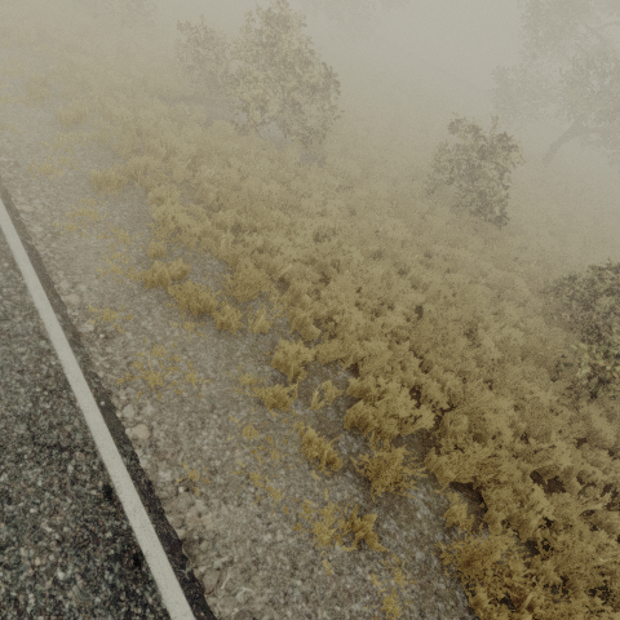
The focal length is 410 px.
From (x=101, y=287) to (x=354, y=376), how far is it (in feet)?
13.7

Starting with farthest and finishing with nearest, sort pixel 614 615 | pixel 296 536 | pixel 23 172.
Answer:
pixel 23 172, pixel 614 615, pixel 296 536

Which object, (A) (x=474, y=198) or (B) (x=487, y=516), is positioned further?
(A) (x=474, y=198)

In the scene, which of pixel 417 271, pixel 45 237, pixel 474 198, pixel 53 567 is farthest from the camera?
pixel 474 198

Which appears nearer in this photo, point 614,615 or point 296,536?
point 296,536

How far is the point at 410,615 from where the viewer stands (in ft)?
14.6

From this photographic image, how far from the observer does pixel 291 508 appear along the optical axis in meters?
4.79

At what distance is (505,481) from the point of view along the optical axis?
6.16 metres

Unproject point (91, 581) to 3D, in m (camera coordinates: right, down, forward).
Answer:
(-1.85, 2.27, 3.53)

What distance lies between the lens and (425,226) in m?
11.7

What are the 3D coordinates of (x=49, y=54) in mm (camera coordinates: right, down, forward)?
(-8112, -7962, 12092)

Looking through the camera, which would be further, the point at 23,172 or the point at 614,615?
the point at 23,172

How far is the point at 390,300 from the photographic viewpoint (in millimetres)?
8663

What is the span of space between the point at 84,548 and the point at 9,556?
0.56 meters

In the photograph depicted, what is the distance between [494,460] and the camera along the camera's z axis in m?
5.95

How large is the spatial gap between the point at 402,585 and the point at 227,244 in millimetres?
5925

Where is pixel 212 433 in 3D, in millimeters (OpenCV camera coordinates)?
(-1200, 1489, 5085)

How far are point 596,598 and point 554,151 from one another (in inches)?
927

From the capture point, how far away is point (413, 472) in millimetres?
5211

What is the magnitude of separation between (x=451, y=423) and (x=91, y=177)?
7.89 m

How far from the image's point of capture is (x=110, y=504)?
3997 mm

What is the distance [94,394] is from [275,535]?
2.56m

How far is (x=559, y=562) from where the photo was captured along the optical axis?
547 cm
